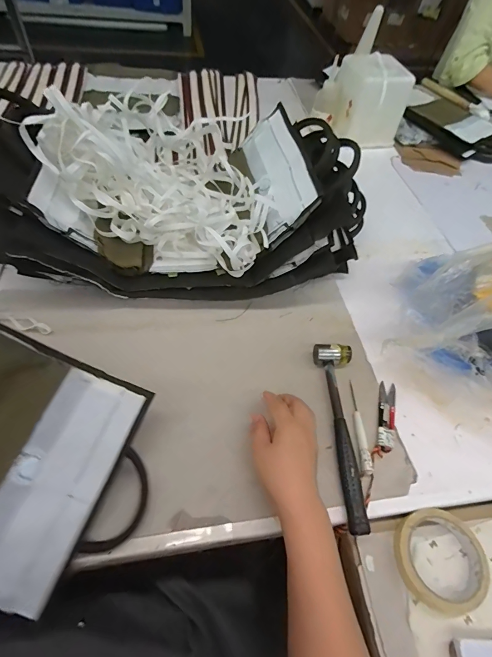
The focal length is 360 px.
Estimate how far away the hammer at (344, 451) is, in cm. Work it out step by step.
Edge pixels: (330, 344), (351, 533)
Actual span across the line of sight ~ 24.4 cm
Apparent span = sqrt((351 - 330)**2 + (533 - 344)**2) = 190 px
Distance from the camera = focal length * actual span / apparent span = 360 * 24.4 / 190 = 46.2 cm
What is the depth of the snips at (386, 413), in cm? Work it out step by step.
Edge pixels: (391, 385), (388, 453)
Actual span across the line of sight ~ 9.1 cm
Apparent span = sqrt((391 - 388)**2 + (453 - 385)**2) = 68 px
Distance from the camera = focal length * actual span / apparent span = 360 * 9.1 / 68 = 48.2 cm
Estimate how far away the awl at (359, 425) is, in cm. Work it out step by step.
Edge pixels: (351, 382), (364, 477)
Actual span across the line of sight ~ 12.3 cm
Apparent span = sqrt((364 - 351)**2 + (477 - 382)**2) = 96 px
Distance from the camera = focal length * actual span / apparent span = 360 * 12.3 / 96 = 46.1 cm
